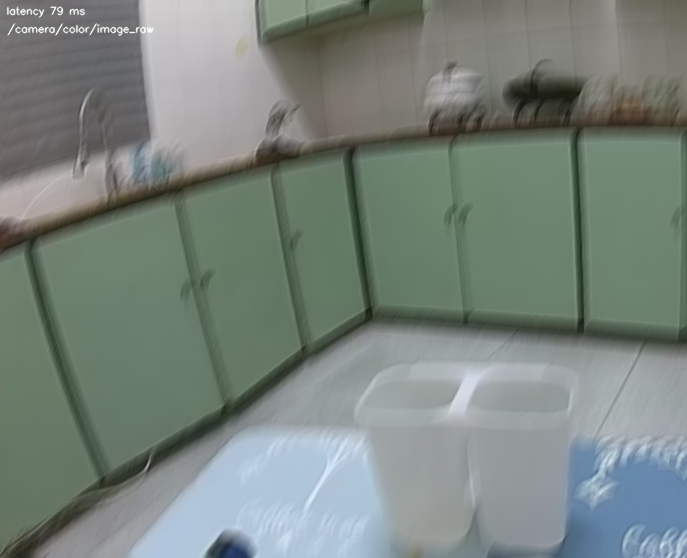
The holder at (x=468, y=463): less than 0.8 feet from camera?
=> Nope.
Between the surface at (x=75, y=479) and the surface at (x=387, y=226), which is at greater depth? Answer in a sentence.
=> The surface at (x=387, y=226) sits farther back.
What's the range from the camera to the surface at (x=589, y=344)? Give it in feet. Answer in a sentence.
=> The depth is 6.4 feet.
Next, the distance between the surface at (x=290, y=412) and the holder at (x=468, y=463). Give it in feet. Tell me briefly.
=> Close to 5.1 feet.
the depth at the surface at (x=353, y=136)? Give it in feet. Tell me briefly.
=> 10.0 feet from the camera.
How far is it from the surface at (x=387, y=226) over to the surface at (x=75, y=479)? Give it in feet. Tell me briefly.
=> About 5.0 feet apart.
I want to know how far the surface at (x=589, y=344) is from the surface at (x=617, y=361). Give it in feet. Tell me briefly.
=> About 0.6 feet, straight-line.
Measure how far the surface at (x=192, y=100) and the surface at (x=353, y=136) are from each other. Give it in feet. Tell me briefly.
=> Close to 3.1 feet.
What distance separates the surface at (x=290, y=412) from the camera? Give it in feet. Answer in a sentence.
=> The camera is 6.2 feet from the surface at (x=290, y=412).
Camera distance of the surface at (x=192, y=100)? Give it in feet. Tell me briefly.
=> About 8.0 feet from the camera.
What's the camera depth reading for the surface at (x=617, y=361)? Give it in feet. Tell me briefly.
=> About 5.8 feet from the camera.
